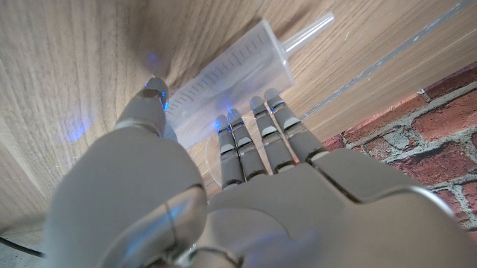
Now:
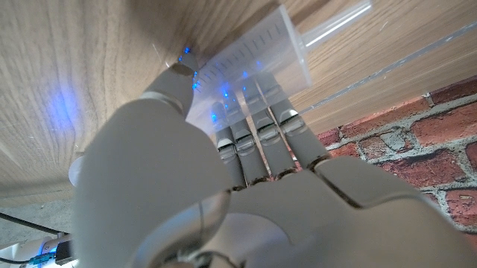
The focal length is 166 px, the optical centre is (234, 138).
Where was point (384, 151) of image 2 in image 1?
[390, 151]
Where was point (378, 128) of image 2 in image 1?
[380, 129]
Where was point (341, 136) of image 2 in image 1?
[345, 142]
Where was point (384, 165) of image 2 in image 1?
[393, 165]
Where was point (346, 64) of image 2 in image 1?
[325, 72]
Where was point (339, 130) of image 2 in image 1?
[342, 136]
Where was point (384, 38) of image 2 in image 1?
[352, 45]
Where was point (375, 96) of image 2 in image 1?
[367, 98]
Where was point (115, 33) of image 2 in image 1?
[123, 70]
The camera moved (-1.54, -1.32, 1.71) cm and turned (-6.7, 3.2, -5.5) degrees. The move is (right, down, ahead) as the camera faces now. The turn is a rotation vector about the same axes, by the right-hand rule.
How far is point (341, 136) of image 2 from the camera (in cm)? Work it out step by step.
In image 1: (345, 142)
Lens distortion: small
Corrected for the turn = (345, 142) rotated by (6.7, -3.2, 5.5) degrees = (332, 133)
Parallax in x = 332 - 341 = -9 px, too small to triangulate
Depth ≈ 49.5 cm
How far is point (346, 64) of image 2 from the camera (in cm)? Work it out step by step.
In image 1: (325, 72)
Lens distortion: small, but non-square pixels can throw off triangulation
Depth ≈ 18.4 cm
